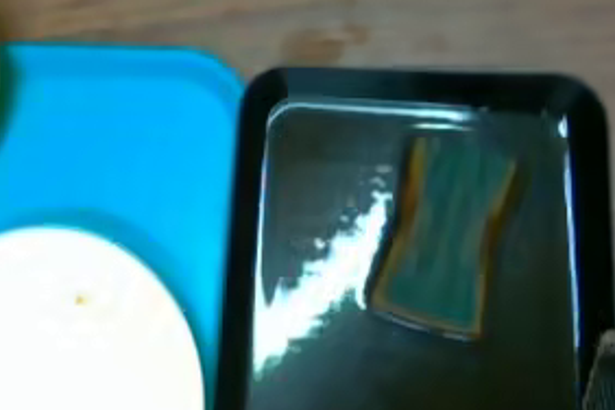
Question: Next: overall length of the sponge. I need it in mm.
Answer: ~111 mm

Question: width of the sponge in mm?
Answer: ~53 mm

